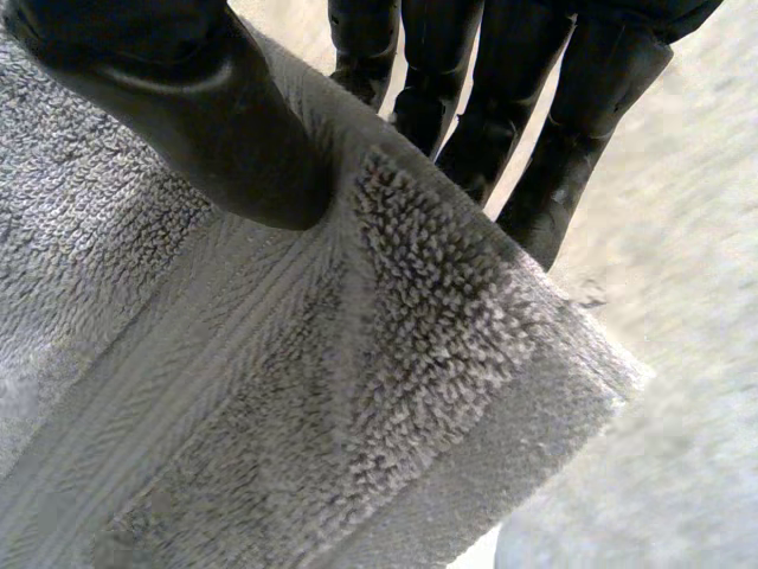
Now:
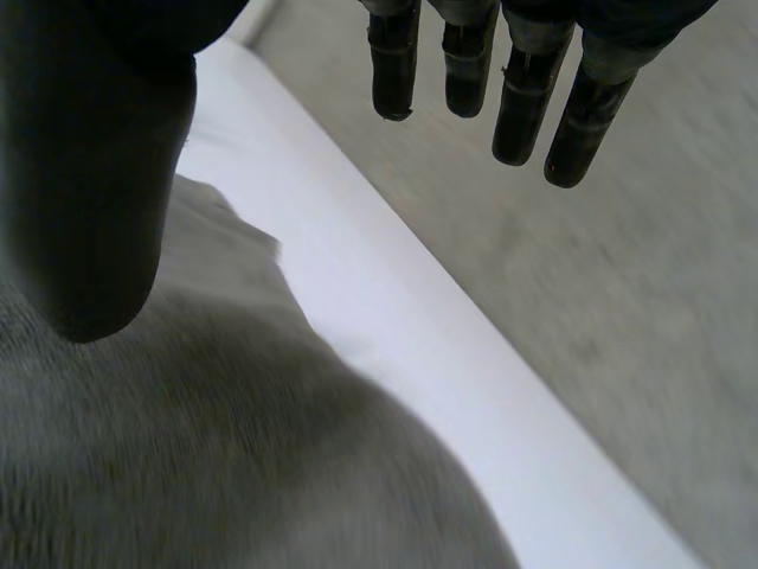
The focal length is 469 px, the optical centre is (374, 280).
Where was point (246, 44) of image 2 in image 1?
out of view
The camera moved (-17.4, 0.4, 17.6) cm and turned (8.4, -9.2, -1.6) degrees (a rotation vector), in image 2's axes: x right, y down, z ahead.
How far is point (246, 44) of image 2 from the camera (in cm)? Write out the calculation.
Match in image 1: out of view, so can't triangulate
Depth by eye ≈ 84.9 cm
